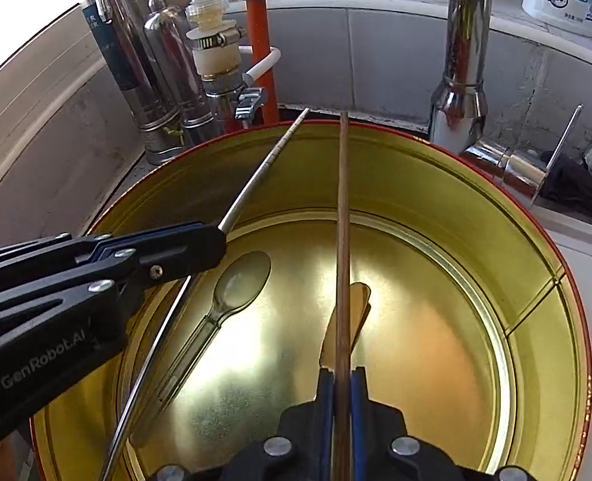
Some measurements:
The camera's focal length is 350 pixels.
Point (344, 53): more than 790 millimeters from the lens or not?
no

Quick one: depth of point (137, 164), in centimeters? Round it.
Close to 45 centimeters.

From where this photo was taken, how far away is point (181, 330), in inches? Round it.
The depth is 9 inches.

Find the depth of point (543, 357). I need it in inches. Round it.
I'd say 5 inches.

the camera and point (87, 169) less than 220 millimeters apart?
no

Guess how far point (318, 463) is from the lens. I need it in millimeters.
Roughly 69 millimeters.

